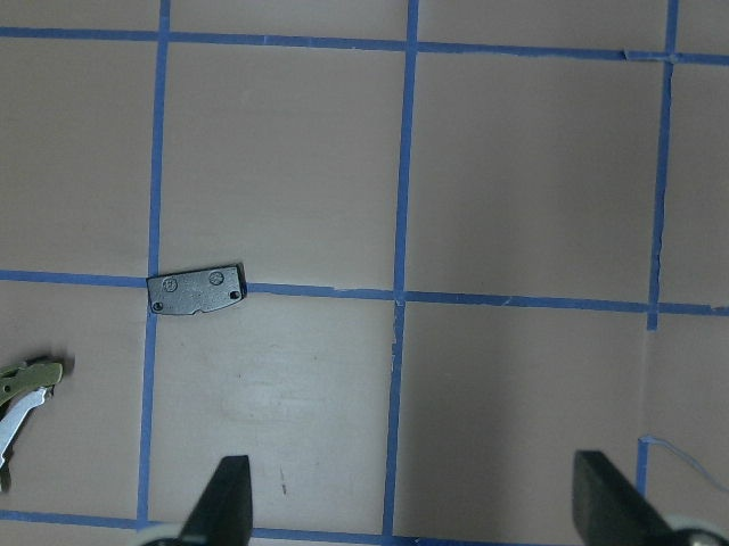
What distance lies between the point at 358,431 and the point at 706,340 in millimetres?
345

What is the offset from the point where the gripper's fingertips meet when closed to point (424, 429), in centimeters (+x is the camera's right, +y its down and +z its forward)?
(4.3, 9.2, 35.1)

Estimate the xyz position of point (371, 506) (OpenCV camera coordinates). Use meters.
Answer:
(0.004, 0.226, 0.514)

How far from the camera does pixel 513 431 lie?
51.0 cm

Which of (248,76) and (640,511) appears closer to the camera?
(640,511)

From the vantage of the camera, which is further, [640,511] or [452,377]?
[452,377]

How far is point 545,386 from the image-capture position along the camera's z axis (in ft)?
1.67

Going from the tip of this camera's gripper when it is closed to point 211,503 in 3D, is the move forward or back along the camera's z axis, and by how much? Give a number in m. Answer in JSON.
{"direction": "back", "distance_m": 0.041}

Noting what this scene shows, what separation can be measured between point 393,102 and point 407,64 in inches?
1.54

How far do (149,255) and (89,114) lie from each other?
0.15 m

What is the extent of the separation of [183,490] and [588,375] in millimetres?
409

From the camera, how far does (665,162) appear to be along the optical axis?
502 millimetres

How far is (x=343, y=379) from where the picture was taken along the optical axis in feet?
1.68

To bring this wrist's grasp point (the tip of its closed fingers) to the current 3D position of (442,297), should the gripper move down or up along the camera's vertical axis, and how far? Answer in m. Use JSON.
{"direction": "up", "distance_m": 0.036}

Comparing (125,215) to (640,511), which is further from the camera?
(125,215)

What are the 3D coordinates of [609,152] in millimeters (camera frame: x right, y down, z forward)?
(231, -116, 503)

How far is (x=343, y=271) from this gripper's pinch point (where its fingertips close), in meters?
0.36

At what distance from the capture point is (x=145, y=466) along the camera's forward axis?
1.700 ft

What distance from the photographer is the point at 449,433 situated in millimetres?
511

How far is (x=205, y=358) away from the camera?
515 mm

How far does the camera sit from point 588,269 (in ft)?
1.66

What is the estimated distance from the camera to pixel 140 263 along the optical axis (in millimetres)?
514

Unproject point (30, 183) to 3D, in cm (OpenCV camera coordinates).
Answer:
(-33.0, -9.0, 51.5)

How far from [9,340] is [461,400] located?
0.45 metres

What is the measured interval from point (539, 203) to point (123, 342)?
42.5 cm
